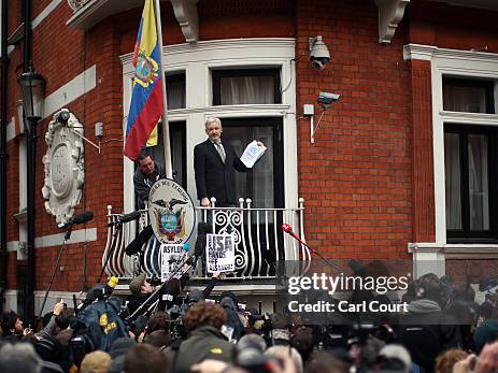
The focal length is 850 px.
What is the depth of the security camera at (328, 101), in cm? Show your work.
Edge pixels: (317, 98), (340, 98)
True size across the view ~ 28.4 cm
Apparent size = 340 - 317 = 23 px
Depth = focal length * true size / apparent size = 850 * 28.4 / 23 = 1049.6 cm
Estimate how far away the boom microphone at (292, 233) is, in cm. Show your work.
Edge pixels: (282, 223), (300, 242)
True size across the view ~ 30.8 cm
Apparent size = sqrt((300 - 282)**2 + (242 - 223)**2) = 26 px
Depth = focal length * true size / apparent size = 850 * 30.8 / 26 = 1006.9 cm
